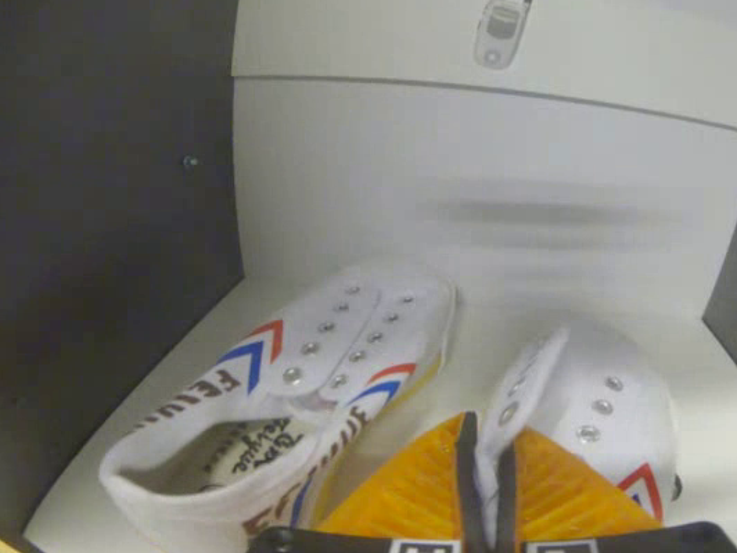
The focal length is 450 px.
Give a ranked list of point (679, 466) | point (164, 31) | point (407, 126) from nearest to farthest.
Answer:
point (679, 466), point (164, 31), point (407, 126)

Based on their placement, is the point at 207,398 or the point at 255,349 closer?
the point at 207,398

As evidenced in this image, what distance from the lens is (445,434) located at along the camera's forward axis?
13.4 cm

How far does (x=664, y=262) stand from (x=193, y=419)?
277mm

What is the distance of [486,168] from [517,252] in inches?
2.51

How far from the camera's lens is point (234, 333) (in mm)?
264

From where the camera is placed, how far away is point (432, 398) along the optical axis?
213 mm

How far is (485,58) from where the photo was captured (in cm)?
21.3

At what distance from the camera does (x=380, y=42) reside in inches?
8.75

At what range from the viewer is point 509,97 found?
0.724ft

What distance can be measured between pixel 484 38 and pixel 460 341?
0.196m

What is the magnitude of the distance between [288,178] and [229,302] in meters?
0.101

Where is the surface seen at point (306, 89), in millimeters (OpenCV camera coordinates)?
(-42, -123, 246)

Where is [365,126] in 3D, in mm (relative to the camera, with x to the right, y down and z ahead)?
(-5, -97, 249)

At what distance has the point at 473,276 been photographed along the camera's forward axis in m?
0.282

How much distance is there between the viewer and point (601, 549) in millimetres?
62

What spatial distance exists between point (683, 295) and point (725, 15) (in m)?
0.216

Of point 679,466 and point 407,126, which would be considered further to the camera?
point 407,126

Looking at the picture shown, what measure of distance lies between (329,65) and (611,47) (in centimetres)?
16.1

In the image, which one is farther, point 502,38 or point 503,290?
point 503,290

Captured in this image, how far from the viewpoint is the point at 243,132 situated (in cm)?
27.0

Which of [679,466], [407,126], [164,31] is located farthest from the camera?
[407,126]

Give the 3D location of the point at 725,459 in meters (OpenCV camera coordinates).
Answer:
(0.149, 0.102, 0.141)
